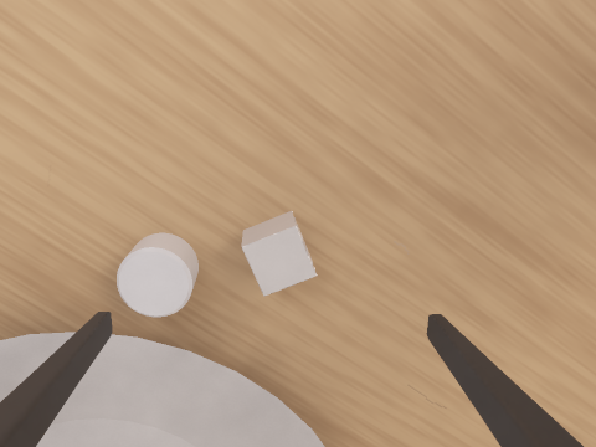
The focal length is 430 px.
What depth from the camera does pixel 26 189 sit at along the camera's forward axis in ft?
0.55

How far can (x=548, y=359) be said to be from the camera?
21.2cm

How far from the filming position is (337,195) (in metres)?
0.18

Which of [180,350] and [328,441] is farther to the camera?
[328,441]

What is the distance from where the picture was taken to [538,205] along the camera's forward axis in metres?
0.19

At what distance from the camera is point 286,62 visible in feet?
0.54

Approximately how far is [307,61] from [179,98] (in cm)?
5.1

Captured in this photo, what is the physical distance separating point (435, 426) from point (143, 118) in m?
0.20

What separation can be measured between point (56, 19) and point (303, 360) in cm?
17.3

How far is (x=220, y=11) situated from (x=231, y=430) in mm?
177

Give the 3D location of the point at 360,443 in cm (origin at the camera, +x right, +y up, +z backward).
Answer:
(3.0, -10.9, -21.8)

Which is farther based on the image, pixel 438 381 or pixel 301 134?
pixel 438 381

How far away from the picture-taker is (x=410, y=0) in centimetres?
16.3

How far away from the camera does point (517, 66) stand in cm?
17.3

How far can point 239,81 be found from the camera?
165mm

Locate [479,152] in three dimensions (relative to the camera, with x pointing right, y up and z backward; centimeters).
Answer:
(7.2, 2.9, -18.1)

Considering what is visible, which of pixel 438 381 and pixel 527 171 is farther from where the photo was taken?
pixel 438 381
